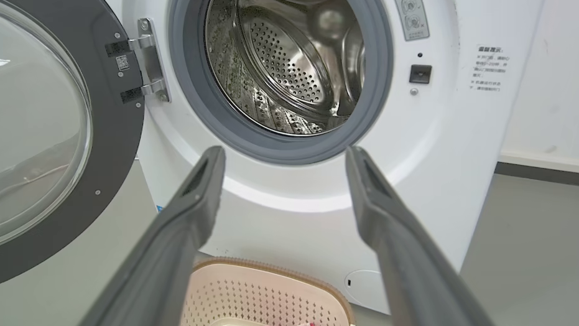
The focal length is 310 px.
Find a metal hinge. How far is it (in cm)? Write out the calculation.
Pixel: (142, 45)
Edge pixels: (137, 21), (155, 96)
Size in the image = sqrt((155 - 137)^2 + (96 - 21)^2) = 77 px
Actual size: about 12.4 cm
Depth = focal length * actual size / size in the image = 310 * 12.4 / 77 = 49.9 cm
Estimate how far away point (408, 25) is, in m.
0.35
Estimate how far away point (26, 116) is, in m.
0.38
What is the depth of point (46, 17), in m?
0.38
